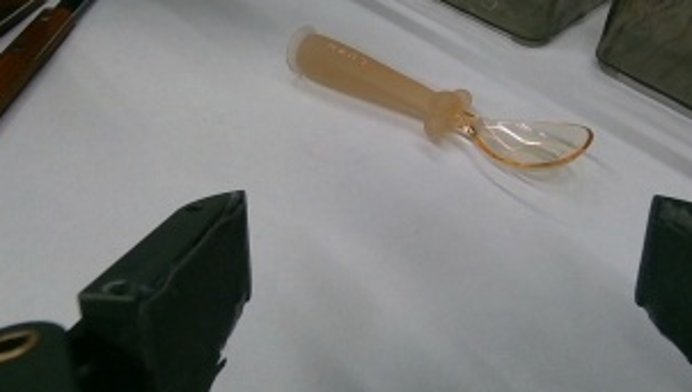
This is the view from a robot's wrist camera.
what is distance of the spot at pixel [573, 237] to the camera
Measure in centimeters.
15.5 centimeters.
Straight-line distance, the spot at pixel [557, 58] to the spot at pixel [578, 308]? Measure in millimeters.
124 millimeters.
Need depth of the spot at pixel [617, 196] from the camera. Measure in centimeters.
16.4 centimeters.
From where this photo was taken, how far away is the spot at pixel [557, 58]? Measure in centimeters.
21.4 centimeters.
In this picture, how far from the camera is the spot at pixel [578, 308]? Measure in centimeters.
14.0 centimeters.
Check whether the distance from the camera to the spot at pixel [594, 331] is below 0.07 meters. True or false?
False.
